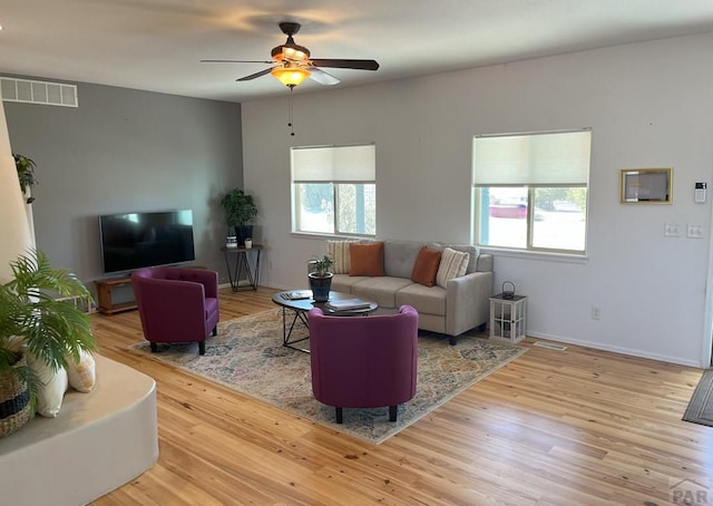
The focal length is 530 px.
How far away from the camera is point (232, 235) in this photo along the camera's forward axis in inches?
317

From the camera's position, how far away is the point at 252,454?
323 centimetres

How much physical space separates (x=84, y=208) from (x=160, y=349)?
93.6 inches

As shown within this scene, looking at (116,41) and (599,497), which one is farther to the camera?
(116,41)

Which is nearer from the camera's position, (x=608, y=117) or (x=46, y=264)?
(x=46, y=264)

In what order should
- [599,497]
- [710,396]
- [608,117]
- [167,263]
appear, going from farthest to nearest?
[167,263]
[608,117]
[710,396]
[599,497]

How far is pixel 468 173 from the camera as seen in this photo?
5801mm

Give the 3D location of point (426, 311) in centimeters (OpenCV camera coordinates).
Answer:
(70, 59, 532)

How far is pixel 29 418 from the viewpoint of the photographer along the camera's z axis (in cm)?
265

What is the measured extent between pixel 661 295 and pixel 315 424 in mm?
3305

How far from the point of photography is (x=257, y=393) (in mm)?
4102

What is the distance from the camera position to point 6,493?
2422 mm

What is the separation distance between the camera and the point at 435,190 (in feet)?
20.0

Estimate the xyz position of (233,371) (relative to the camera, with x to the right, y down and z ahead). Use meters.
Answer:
(-1.06, 1.02, 4.57)

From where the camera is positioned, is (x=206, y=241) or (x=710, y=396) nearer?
(x=710, y=396)

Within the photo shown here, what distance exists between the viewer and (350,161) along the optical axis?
274 inches

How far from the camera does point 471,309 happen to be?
5.36 m

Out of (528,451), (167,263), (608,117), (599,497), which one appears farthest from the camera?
(167,263)

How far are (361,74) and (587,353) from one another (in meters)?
3.72

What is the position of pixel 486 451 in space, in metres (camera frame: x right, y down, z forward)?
(0.79, 1.20, 3.21)

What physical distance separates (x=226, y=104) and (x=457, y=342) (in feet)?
16.4

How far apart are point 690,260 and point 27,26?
5673mm

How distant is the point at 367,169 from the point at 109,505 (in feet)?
16.1
